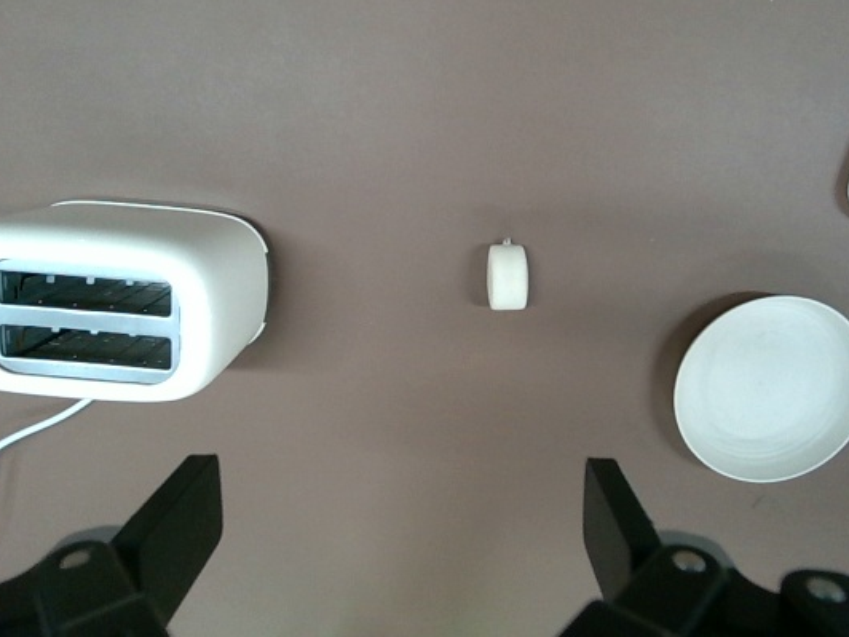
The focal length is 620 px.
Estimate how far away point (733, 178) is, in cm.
59.9
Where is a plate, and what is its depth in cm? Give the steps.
Position in the image: (774, 380)
Opposite edges: (772, 297), (772, 481)
Apparent size = 481 - 297 = 184 px
True size: about 19.5 cm
Depth = focal length * true size / apparent size = 620 * 19.5 / 184 = 65.7 cm
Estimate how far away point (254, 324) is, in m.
0.575
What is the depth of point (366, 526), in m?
0.661
